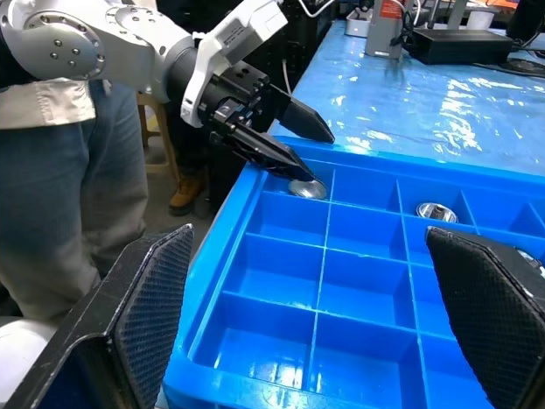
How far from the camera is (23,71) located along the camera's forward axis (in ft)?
0.88

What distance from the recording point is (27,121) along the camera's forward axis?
0.43 m

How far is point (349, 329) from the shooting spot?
19.1 cm

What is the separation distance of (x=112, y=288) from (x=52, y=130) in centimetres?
51.7

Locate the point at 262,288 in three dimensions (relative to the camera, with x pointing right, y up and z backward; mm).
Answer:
(-7, -58, -236)

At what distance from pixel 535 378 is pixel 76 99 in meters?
0.55

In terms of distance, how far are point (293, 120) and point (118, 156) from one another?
0.50 meters

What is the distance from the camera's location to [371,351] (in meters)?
0.20

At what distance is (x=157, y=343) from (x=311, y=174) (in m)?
0.23

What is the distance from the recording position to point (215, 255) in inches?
8.08

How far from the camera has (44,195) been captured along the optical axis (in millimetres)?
518

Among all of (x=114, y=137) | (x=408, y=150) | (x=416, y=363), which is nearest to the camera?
(x=416, y=363)

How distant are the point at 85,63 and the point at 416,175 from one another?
0.930 ft

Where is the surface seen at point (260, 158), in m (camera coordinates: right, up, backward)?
(-0.010, 0.036, -0.267)

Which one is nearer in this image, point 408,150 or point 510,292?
point 510,292

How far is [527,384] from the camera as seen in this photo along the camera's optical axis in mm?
63

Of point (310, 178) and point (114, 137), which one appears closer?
point (310, 178)

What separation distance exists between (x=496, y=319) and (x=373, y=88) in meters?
0.61

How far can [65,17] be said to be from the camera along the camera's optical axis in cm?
24.3

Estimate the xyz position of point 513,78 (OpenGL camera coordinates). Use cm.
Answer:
(51.7, 27.0, -73.2)

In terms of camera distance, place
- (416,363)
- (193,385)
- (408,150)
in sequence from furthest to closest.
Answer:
(408,150)
(416,363)
(193,385)

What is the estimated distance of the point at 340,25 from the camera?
101.8 centimetres

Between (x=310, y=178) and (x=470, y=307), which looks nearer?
(x=470, y=307)
